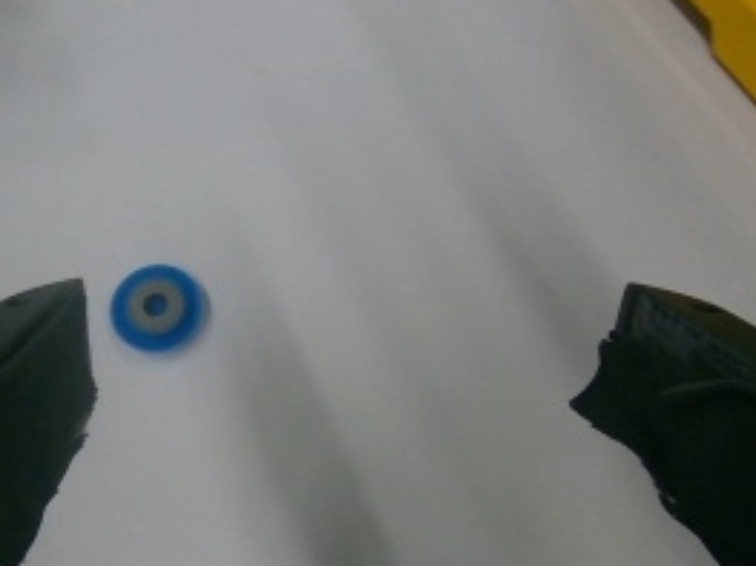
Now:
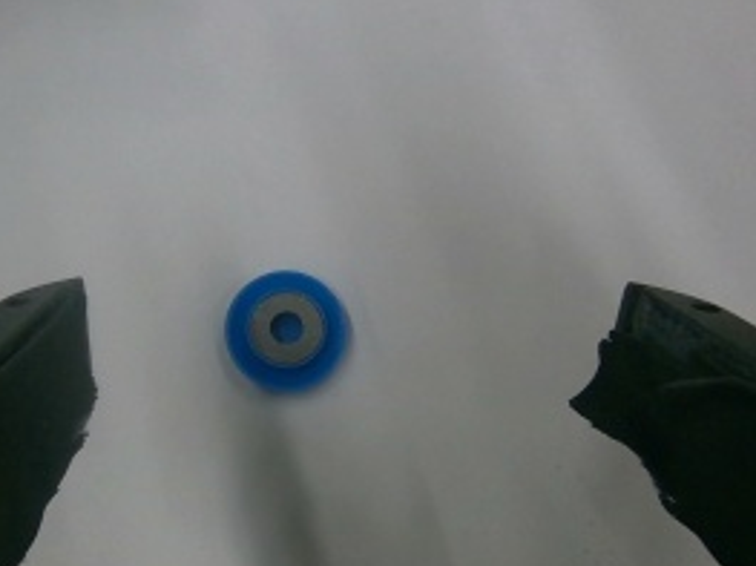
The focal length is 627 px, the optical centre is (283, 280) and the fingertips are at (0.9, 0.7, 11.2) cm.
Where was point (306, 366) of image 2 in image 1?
[171, 333]
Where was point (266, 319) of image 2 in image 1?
[141, 301]
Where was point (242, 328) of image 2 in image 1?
[122, 309]
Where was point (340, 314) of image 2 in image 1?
[197, 292]
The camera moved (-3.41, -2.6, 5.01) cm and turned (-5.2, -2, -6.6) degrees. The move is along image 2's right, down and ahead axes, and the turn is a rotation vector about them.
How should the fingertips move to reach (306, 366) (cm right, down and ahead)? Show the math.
Same point in image 1: (171, 333)
Lens distortion: small
Without the rotation = (171, 333) rotated by (5.2, 2, 6.6) degrees = (192, 264)
Parallax in x = 192 - 306 = -114 px
Pixels from centre = 192 - 283 = -91 px
Depth = (focal length · move right - pixels from centre · move ahead) / parallax = (627 · (-3.41) - (-91) · 5.01) / (-114) = (-2138.07 - (-455.91)) / (-114) = -1682.16 / (-114) = 14.8 cm
Right of the camera = (x - centre x) · depth / focal length = (306 - 283) · 14.8 / 627 = 0.5 cm
Down from the camera = (y - centre y) · depth / focal length = (366 - 280) · 14.8 / 627 = 2.0 cm
From the fingertips = (right, down, depth) - fingertips = (0.5, 2.0, 14.8) - (0.9, 0.7, 11.2) = (-0.4, 1.3, 3.6) cm
Between the fingers? no
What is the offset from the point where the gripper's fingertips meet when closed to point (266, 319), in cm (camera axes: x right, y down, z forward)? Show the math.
Same point in image 1: (141, 301)
Lens distortion: small
Without the rotation = (141, 301) rotated by (5.2, 2, 6.6) degrees = (165, 229)
Parallax in x = 165 - 266 = -101 px
Pixels from centre = 165 - 283 = -118 px
Depth = (focal length · move right - pixels from centre · move ahead) / parallax = (627 · (-3.41) - (-118) · 5.01) / (-101) = (-2138.07 - (-591.18)) / (-101) = -1546.89 / (-101) = 15.3 cm
Right of the camera = (x - centre x) · depth / focal length = (266 - 283) · 15.3 / 627 = -0.4 cm
Down from the camera = (y - centre y) · depth / focal length = (319 - 280) · 15.3 / 627 = 1.0 cm
From the fingertips = (right, down, depth) - fingertips = (-0.4, 1.0, 15.3) - (0.9, 0.7, 11.2) = (-1.3, 0.3, 4.1) cm
Between the fingers? no
